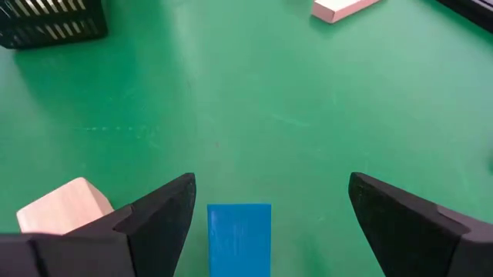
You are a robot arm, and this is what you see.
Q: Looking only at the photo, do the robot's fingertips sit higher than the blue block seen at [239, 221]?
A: Yes.
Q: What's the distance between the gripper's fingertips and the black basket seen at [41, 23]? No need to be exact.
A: About 9 inches.
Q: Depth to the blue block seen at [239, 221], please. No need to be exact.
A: About 4 inches.
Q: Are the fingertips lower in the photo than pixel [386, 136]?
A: Yes.
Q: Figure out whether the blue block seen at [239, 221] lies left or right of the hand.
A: Left.
